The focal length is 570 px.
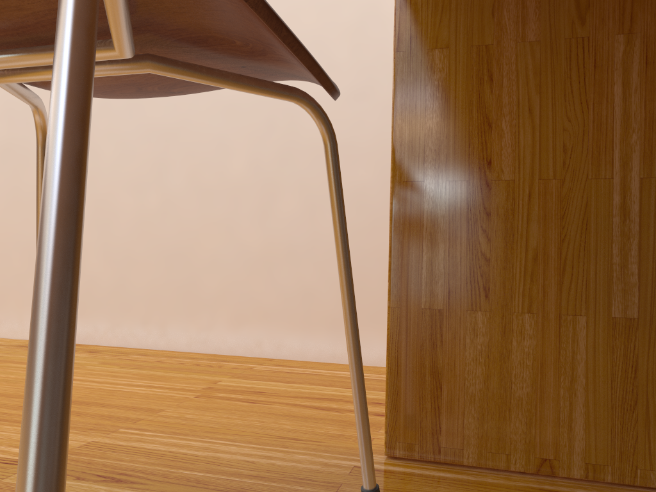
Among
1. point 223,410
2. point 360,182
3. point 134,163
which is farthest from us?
point 134,163

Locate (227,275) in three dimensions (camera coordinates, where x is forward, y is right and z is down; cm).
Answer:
(134, -24, 7)

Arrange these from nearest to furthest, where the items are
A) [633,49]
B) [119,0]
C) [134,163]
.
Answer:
[119,0] < [633,49] < [134,163]

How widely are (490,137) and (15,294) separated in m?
1.36

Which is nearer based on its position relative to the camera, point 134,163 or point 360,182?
point 360,182

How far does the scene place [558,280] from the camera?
60 centimetres

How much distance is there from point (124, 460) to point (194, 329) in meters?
0.75

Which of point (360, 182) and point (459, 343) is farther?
point (360, 182)

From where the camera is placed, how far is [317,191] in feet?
4.21

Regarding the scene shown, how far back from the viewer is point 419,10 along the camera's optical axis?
65cm

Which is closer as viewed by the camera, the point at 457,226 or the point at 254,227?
the point at 457,226

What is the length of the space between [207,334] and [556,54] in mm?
999

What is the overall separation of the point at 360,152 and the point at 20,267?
956mm

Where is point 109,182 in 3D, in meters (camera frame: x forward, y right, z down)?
(1.44, -0.55, -0.16)

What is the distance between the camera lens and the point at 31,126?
1.51 m

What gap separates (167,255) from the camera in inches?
54.5

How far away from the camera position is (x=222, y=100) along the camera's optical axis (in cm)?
136

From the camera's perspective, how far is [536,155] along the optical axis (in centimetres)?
61

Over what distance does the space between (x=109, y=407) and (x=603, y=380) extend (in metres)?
0.66

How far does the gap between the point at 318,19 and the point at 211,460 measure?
3.35 feet

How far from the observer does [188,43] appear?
37cm

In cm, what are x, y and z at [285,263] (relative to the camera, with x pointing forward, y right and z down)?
(130, -10, 4)

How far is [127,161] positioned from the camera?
1.42 m
